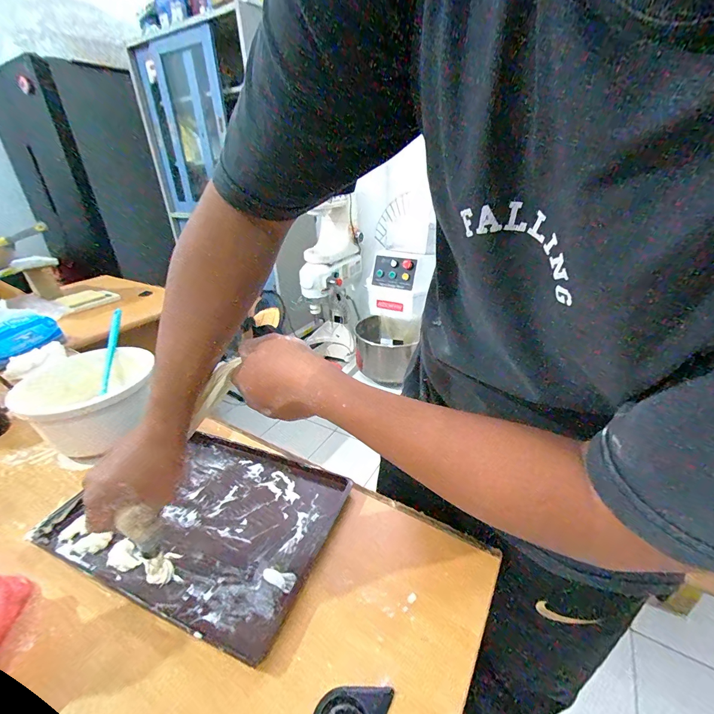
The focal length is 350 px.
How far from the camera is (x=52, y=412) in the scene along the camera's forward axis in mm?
523

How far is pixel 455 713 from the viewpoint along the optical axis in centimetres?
31.5

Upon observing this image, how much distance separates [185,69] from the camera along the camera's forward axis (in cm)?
197.0

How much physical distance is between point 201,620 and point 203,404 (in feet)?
0.77

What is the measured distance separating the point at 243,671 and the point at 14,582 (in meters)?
0.30

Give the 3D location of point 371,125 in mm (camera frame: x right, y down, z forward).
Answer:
(13, -209, 316)

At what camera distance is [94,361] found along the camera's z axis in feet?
2.27

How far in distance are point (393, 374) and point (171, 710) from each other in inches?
52.73

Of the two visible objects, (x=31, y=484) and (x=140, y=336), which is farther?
(x=140, y=336)

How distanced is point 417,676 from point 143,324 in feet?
4.10

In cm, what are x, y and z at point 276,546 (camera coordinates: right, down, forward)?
(-10.4, 24.5, 45.1)

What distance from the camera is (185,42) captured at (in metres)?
1.96

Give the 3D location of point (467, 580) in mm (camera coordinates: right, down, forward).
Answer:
(132, 265, 416)

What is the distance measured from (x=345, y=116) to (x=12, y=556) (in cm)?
64.8

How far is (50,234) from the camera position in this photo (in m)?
1.30

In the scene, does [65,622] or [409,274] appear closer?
[65,622]

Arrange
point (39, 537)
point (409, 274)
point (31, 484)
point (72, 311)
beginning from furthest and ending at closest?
point (409, 274) > point (72, 311) > point (31, 484) > point (39, 537)

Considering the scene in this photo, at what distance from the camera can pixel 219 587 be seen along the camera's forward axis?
0.41 metres

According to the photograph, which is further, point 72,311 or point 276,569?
point 72,311

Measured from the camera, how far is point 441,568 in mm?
430

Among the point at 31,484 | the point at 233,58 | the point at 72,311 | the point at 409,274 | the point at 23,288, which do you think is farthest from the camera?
the point at 233,58

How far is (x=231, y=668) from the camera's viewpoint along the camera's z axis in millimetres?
346

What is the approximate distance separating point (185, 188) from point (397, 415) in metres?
2.42
